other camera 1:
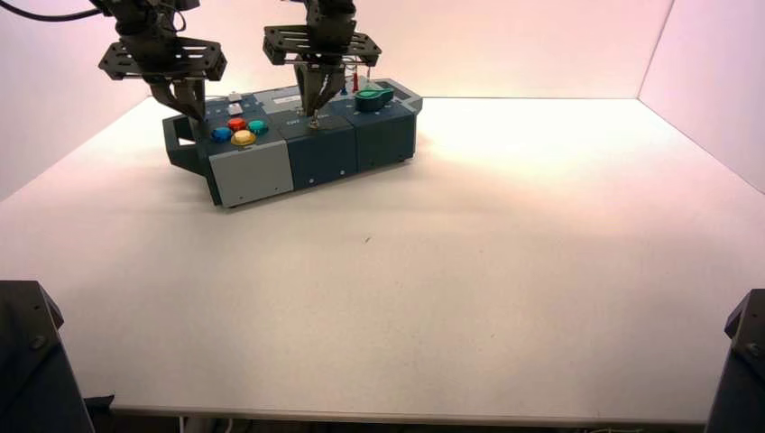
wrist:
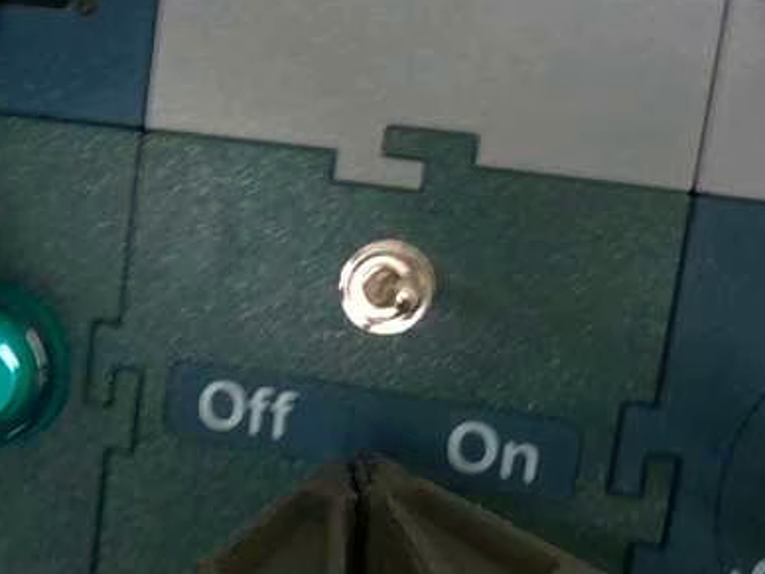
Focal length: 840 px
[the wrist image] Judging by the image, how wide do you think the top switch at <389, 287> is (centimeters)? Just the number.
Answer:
1.8
